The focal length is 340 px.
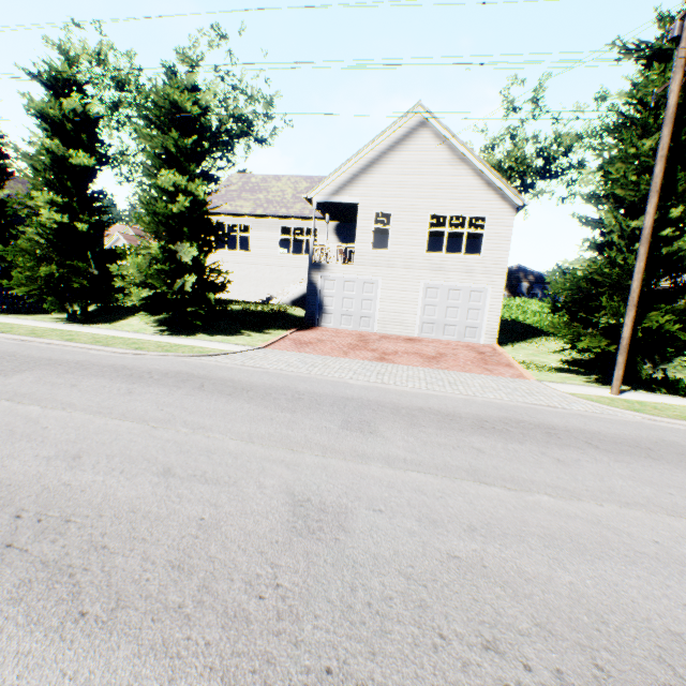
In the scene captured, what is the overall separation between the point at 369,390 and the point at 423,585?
5.89m

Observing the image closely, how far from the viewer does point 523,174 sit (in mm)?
35281

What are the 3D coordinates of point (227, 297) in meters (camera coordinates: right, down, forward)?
(-8.55, -3.38, 25.45)

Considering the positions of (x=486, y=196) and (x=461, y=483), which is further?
(x=486, y=196)

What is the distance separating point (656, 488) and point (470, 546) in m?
3.55

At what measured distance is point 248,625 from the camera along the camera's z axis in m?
2.41

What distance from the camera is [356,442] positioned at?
220 inches

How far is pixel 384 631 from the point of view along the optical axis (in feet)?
8.04

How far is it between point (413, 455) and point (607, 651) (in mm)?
2994

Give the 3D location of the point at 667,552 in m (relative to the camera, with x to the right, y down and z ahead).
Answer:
(3.35, 2.17, 3.54)

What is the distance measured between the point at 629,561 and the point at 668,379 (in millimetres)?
11917

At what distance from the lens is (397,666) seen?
2230 mm

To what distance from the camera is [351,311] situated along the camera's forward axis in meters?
18.8

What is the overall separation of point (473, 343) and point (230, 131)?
32.0 metres

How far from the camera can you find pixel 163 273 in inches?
567

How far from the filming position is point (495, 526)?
3725 mm

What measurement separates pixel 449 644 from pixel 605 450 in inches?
212

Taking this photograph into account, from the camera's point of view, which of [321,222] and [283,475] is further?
[321,222]

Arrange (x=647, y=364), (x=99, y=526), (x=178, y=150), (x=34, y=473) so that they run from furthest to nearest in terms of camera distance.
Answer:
(x=178, y=150)
(x=647, y=364)
(x=34, y=473)
(x=99, y=526)

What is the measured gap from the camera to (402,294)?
18094 mm

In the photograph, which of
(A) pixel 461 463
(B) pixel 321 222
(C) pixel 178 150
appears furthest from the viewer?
(B) pixel 321 222

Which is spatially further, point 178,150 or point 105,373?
point 178,150

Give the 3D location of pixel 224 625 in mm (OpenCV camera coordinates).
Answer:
(-829, 1977, 2400)
